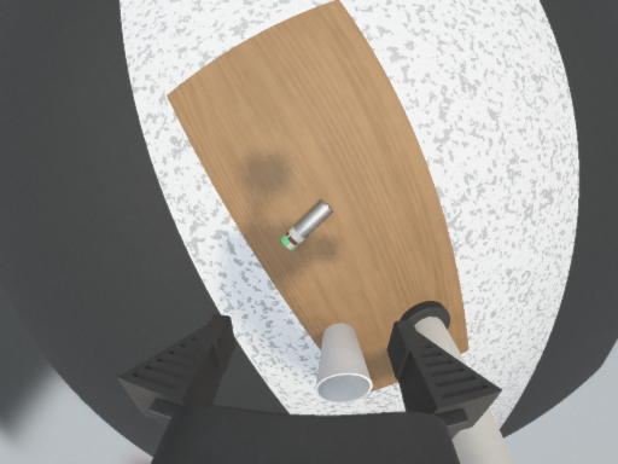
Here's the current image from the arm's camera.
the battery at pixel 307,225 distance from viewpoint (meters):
0.288
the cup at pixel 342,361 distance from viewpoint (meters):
0.278
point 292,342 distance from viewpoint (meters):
0.383
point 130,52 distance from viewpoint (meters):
0.229
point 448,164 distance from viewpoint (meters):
0.277
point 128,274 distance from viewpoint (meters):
1.082
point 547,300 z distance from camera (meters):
0.351
